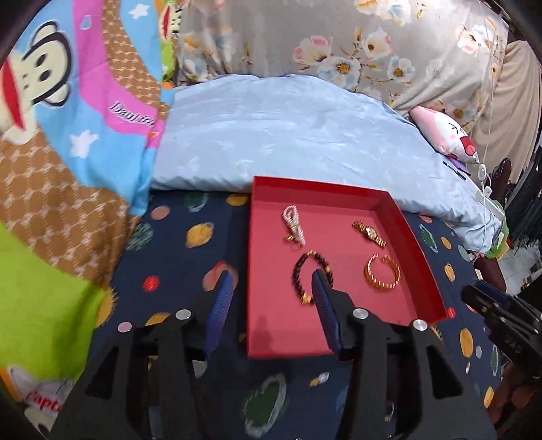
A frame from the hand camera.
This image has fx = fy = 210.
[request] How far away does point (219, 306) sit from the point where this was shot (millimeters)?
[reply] 89 millimeters
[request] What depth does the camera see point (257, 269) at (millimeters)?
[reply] 251 millimeters
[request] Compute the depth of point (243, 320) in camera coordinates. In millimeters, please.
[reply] 205 millimeters
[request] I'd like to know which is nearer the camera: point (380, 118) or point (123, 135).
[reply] point (123, 135)
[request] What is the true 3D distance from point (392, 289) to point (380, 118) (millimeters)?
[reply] 850 millimeters
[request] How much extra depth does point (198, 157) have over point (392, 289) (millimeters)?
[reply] 88 millimeters
